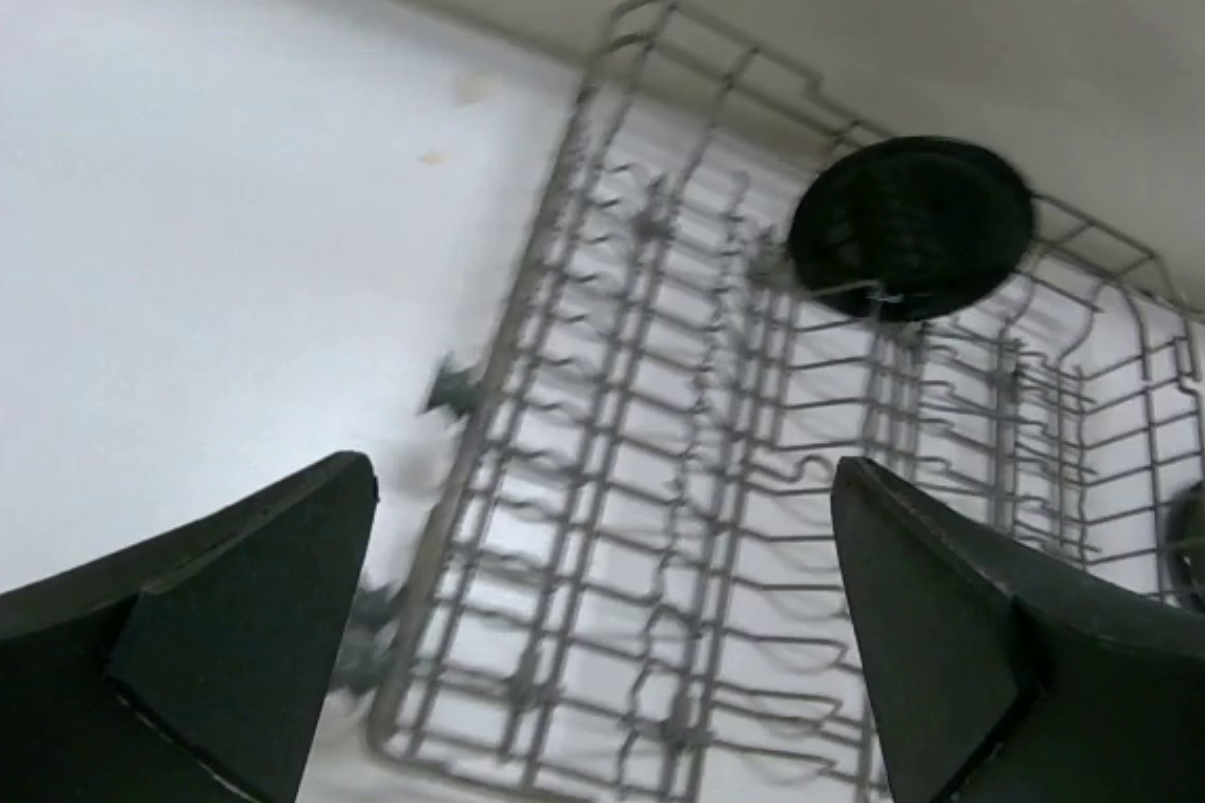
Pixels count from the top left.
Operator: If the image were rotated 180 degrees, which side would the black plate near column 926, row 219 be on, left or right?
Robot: left
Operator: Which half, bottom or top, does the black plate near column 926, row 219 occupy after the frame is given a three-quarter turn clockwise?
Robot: top
